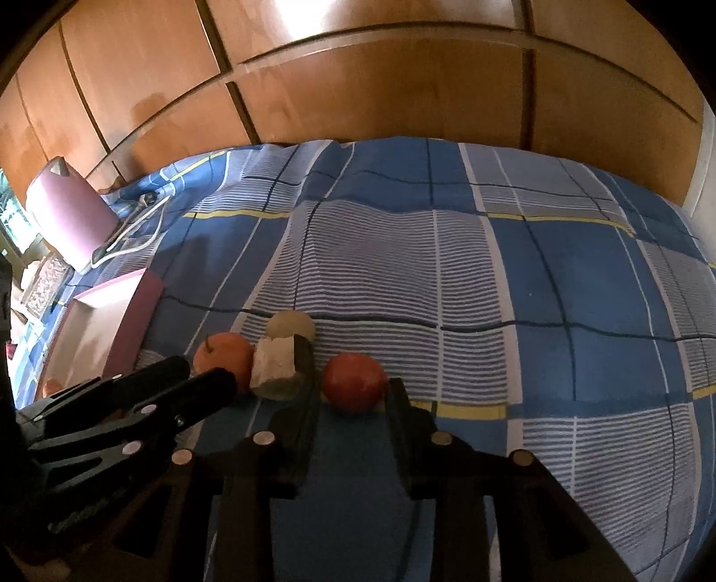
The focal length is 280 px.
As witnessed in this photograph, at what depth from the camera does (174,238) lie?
0.844 ft

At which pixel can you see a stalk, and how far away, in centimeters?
(210,344), 13.4 centimeters

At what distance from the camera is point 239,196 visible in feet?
0.848

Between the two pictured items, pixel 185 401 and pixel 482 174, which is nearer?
pixel 185 401

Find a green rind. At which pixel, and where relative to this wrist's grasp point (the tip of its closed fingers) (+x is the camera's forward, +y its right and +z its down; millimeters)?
[275, 364], offset (-5, -37, -12)

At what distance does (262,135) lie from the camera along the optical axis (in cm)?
33.4

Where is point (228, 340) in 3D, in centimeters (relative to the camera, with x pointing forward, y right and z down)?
(13.7, -6.7, 1.5)

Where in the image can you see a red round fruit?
(355, 381)

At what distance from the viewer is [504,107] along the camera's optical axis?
23.1 cm

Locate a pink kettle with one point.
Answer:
(66, 215)

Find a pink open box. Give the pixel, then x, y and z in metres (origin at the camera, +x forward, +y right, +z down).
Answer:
(134,309), at (0.181, -0.186, -0.002)

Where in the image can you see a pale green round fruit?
(291,324)

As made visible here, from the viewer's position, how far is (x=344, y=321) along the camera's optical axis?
158mm

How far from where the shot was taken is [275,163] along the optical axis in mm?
277

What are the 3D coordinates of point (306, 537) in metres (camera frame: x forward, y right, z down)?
(0.094, -0.021, 0.103)

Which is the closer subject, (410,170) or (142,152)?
(410,170)

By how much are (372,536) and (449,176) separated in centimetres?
28.3

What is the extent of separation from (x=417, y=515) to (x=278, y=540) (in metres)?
0.067

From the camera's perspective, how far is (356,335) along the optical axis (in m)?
0.152

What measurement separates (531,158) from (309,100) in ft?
0.948

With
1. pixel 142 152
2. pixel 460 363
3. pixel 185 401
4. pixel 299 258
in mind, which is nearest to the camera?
pixel 185 401

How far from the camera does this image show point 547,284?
0.140 metres

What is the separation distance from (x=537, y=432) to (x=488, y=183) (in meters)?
0.218
